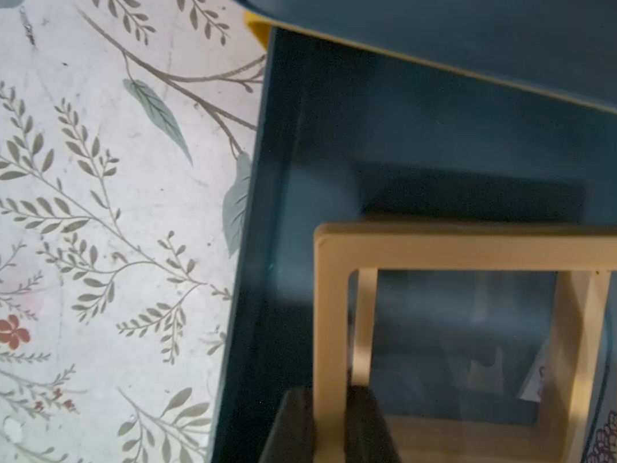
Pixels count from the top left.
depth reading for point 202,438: 18.1cm.
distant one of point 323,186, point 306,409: Point 323,186.
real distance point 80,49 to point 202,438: 16.1cm.
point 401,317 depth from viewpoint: 16.1cm.
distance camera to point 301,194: 15.7cm.
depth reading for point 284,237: 16.1cm.
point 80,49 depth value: 15.8cm.
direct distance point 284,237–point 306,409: 8.2cm.
